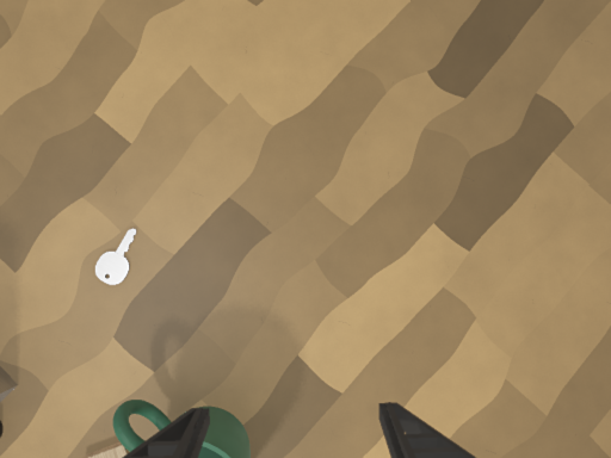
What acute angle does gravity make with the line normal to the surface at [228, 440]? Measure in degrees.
85°.
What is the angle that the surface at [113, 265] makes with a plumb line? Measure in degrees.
90°.
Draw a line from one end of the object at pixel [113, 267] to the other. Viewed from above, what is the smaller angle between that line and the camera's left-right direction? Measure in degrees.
61°.
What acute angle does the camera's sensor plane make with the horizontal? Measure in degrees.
3°.
